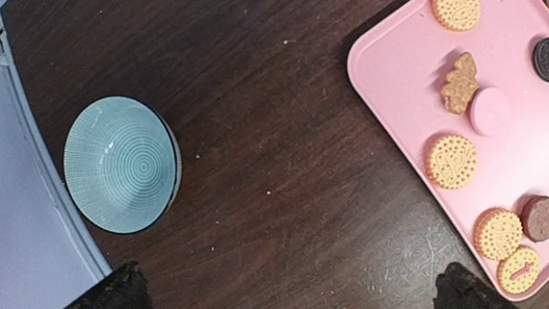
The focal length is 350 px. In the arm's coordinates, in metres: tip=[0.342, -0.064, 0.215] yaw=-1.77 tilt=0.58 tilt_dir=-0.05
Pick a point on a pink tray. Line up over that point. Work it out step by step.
Pink tray: pixel (400, 61)
Going straight down, the gripper lands at: (315, 203)
Offset right in the picture ≈ 0.077 m
Offset up in the picture ≈ 0.123 m
Picture right, in the arm's axes = (cos(yaw), sin(yaw)) = (cos(-1.77), sin(-1.77)) = (-0.198, -0.980)
Picture up, in the arm's axes = (-sin(yaw), cos(yaw)) = (0.980, -0.198)
Move = offset right * picture right + offset up * picture up = 0.077 * (-0.198, -0.980) + 0.123 * (0.980, -0.198) = (0.105, -0.100) m
Target = tip + move = (0.342, -0.064) + (0.105, -0.100) = (0.447, -0.164) m
Distance to move = sqrt(0.105^2 + (-0.100)^2) = 0.145 m
Already lined up (within 0.02 m)? 0.145 >= 0.02, so no
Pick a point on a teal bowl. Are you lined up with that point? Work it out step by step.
Teal bowl: pixel (124, 168)
Going straight down, the gripper lands at: (315, 203)
Offset right in the picture ≈ -0.169 m
Offset up in the picture ≈ 0.026 m
Picture right, in the arm's axes = (cos(yaw), sin(yaw)) = (cos(-1.77), sin(-1.77)) = (-0.198, -0.980)
Picture up, in the arm's axes = (-sin(yaw), cos(yaw)) = (0.980, -0.198)
Move = offset right * picture right + offset up * picture up = -0.169 * (-0.198, -0.980) + 0.026 * (0.980, -0.198) = (0.059, 0.160) m
Target = tip + move = (0.342, -0.064) + (0.059, 0.160) = (0.401, 0.096) m
Distance to move = sqrt(0.059^2 + 0.160^2) = 0.171 m
Lined up (within 0.02 m)? 0.171 >= 0.02, so no
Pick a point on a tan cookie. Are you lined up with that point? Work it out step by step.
Tan cookie: pixel (456, 6)
Going straight down, the gripper lands at: (315, 203)
Offset right in the picture ≈ 0.135 m
Offset up in the picture ≈ 0.174 m
Picture right, in the arm's axes = (cos(yaw), sin(yaw)) = (cos(-1.77), sin(-1.77)) = (-0.198, -0.980)
Picture up, in the arm's axes = (-sin(yaw), cos(yaw)) = (0.980, -0.198)
Move = offset right * picture right + offset up * picture up = 0.135 * (-0.198, -0.980) + 0.174 * (0.980, -0.198) = (0.144, -0.167) m
Target = tip + move = (0.342, -0.064) + (0.144, -0.167) = (0.486, -0.231) m
Distance to move = sqrt(0.144^2 + (-0.167)^2) = 0.221 m
Lined up (within 0.02 m)? 0.221 >= 0.02, so no
